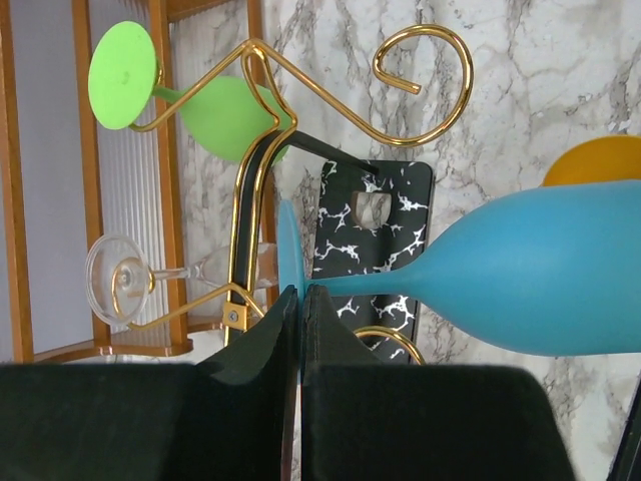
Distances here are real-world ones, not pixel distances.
Between point (97,308) and point (206,222), the distance is 31.7 cm.
In terms of distance to the camera, between point (563,129) and point (568,222) the larger belongs to point (563,129).
The direct distance between point (590,412) and point (568,222) works out to 36.8 cm.
Relative to the camera, point (206,222) sits at a depth of 60.6 cm.
From point (563,129) to point (214,284) it is 39.8 cm.
Point (214,284) sits 38.8 cm from the camera.
In camera coordinates, point (97,308) has a depth of 30.1 cm.
